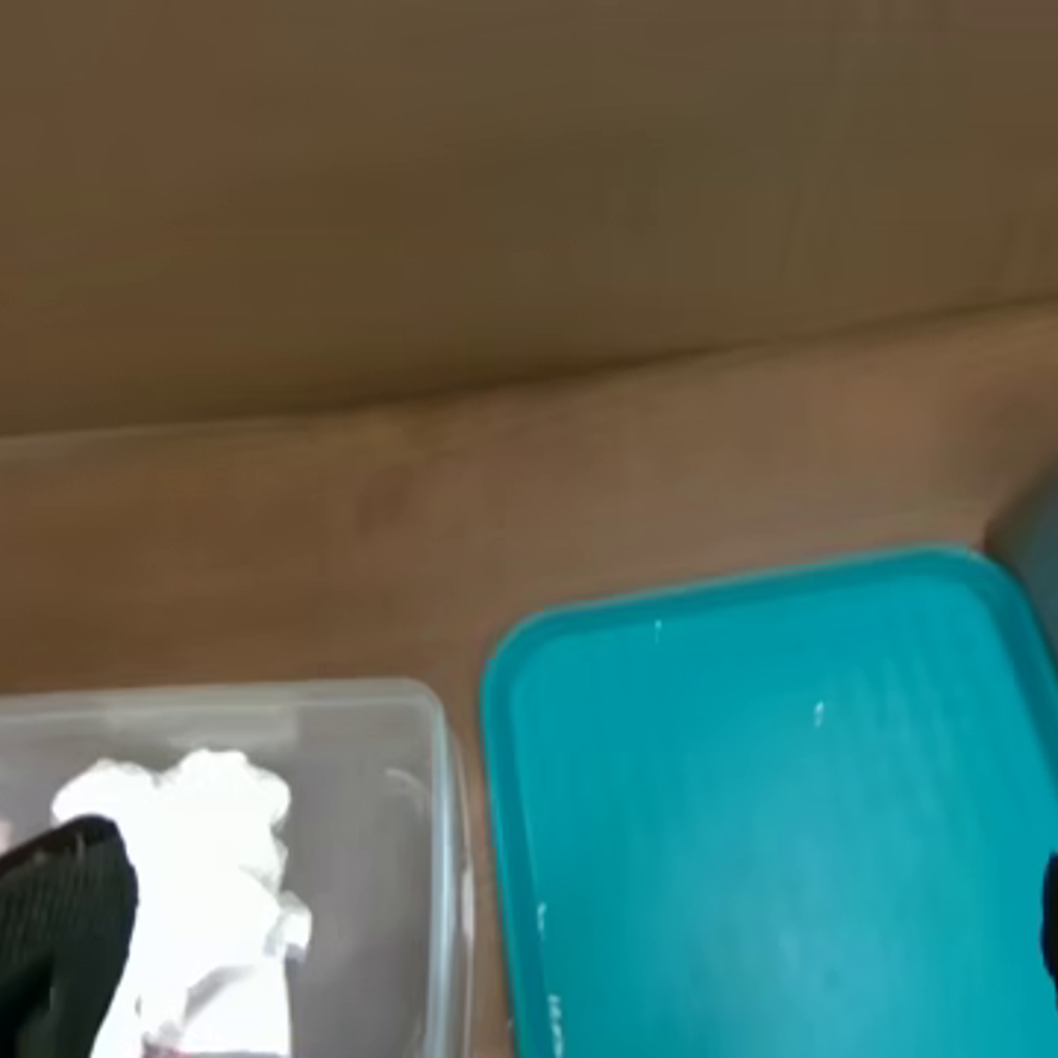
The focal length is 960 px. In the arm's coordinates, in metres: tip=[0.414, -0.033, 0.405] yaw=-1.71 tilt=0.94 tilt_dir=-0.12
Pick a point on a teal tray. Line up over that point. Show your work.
Teal tray: pixel (797, 789)
Going straight down, the gripper lands at: (616, 994)
Gap right in the picture: about 0.095 m
Gap up in the picture: about 0.096 m
Picture right, in the arm's axes = (cos(yaw), sin(yaw)) = (cos(-1.71), sin(-1.71)) = (-0.139, -0.990)
Picture up, in the arm's axes = (-sin(yaw), cos(yaw)) = (0.990, -0.139)
Move = gap right * picture right + gap up * picture up = 0.095 * (-0.139, -0.990) + 0.096 * (0.990, -0.139) = (0.082, -0.107) m
Target = tip + move = (0.414, -0.033) + (0.082, -0.107) = (0.496, -0.140) m
Length of the move = sqrt(0.082^2 + (-0.107)^2) = 0.135 m
Lined up to begin with (within 0.02 m)? 0.135 >= 0.02, so no
